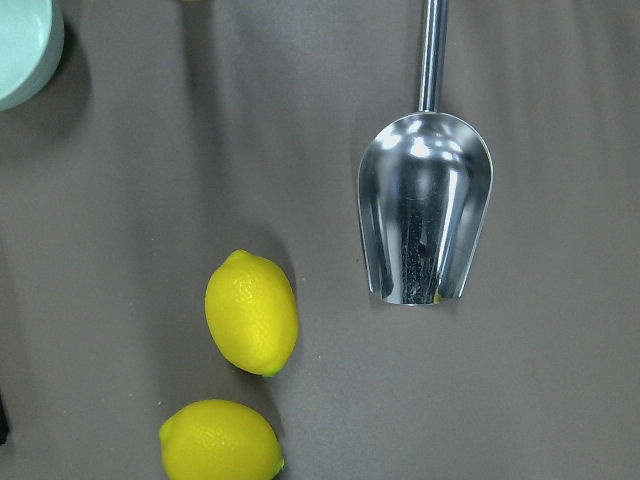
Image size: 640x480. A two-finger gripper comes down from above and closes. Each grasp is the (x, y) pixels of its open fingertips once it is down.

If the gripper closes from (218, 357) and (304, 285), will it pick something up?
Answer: Yes

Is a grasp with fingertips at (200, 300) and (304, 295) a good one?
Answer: Yes

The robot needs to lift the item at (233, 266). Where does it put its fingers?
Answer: [[207, 273], [303, 350]]

